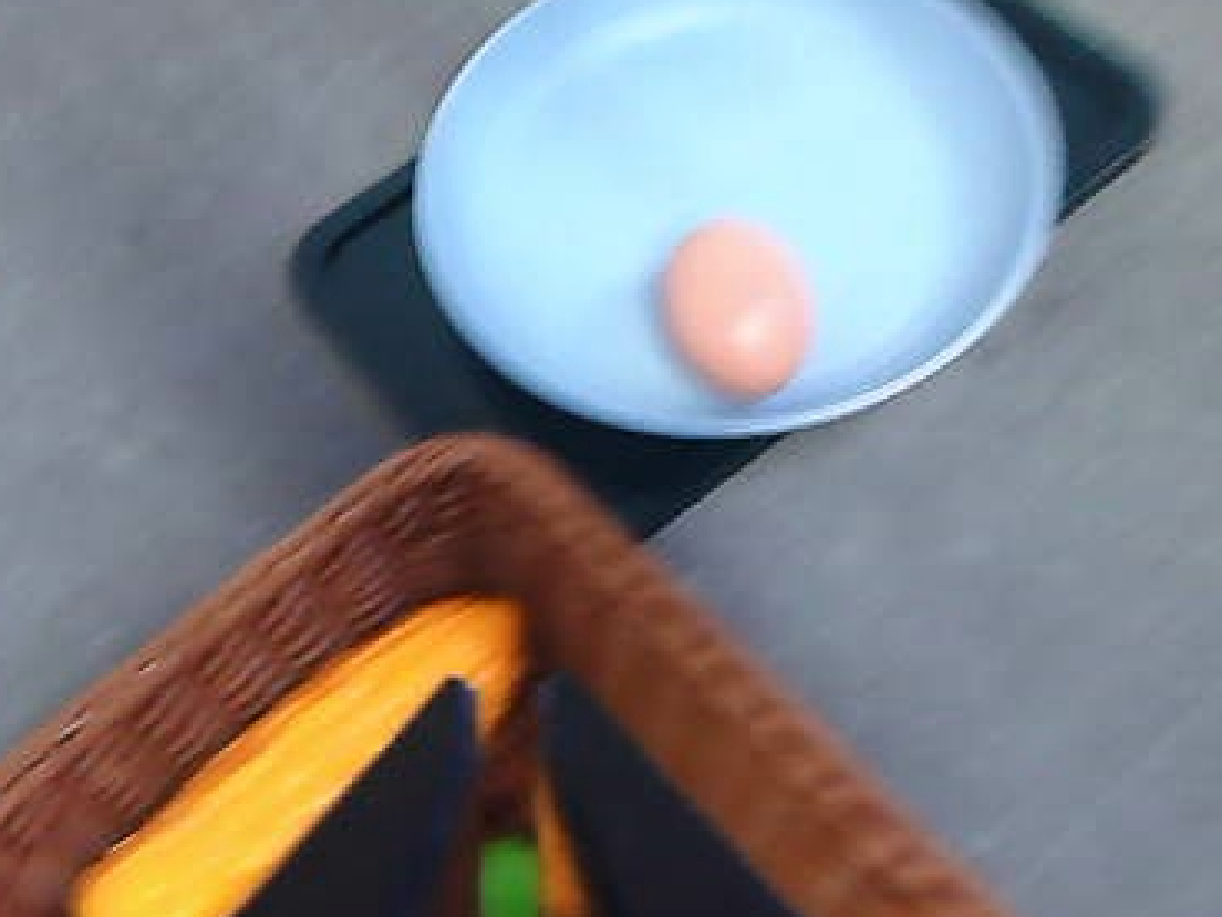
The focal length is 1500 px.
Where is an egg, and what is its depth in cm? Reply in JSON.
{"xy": [738, 317], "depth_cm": 46.4}
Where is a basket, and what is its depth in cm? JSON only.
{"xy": [466, 516], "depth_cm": 42.0}
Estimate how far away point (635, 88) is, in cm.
54.7
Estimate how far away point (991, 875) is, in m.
0.398
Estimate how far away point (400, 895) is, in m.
0.089
